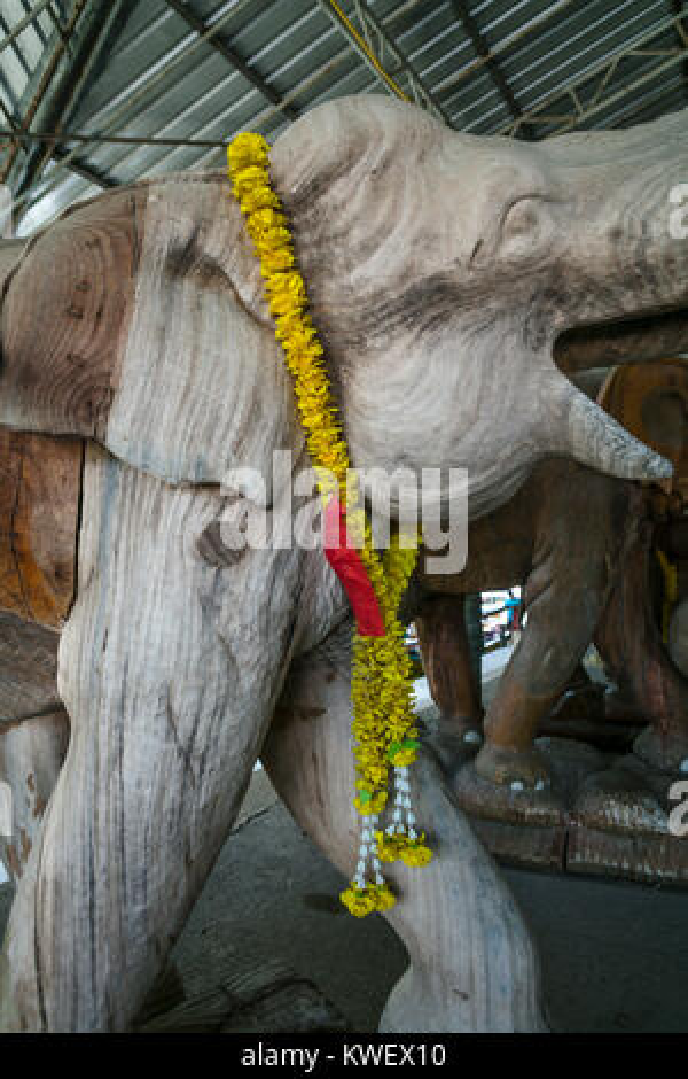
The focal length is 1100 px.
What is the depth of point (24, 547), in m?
1.279
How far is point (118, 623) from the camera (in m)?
1.182
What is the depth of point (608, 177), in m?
1.141
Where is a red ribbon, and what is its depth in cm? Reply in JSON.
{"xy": [352, 572], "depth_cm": 124.8}
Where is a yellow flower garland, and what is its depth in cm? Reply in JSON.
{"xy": [386, 575], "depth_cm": 132.6}
